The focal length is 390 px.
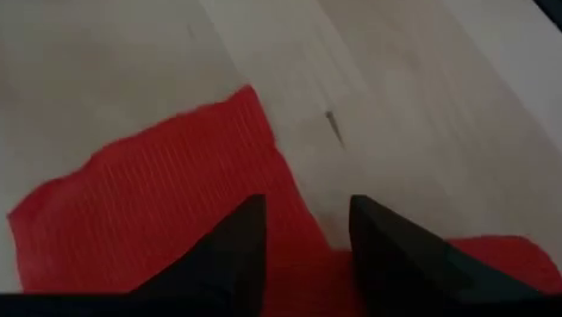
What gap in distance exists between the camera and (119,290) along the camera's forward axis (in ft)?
0.393

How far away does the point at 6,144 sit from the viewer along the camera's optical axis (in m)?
0.139

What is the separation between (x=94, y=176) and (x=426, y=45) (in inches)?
4.82

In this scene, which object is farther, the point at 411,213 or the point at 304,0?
the point at 304,0

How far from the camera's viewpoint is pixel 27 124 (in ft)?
0.460

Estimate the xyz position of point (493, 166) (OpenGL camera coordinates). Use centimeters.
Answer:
(6.6, -0.2, -12.1)

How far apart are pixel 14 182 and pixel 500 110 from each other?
16.8 cm

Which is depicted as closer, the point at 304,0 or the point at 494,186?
the point at 494,186

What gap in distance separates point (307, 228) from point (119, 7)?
0.112 m

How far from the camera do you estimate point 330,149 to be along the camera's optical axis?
127 mm

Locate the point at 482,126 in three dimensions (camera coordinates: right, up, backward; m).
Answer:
(0.065, 0.010, -0.124)

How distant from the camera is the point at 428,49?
13.2cm

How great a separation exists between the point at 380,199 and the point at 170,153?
7.0 cm

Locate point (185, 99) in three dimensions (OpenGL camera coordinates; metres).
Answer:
(-0.034, 0.021, -0.137)

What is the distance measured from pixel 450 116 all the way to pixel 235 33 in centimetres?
8.1

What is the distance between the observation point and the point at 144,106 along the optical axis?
0.451 feet

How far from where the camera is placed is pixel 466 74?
0.129 meters

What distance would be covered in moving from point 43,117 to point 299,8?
0.338 feet

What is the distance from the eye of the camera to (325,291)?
0.116 meters

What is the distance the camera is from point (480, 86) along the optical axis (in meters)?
0.127
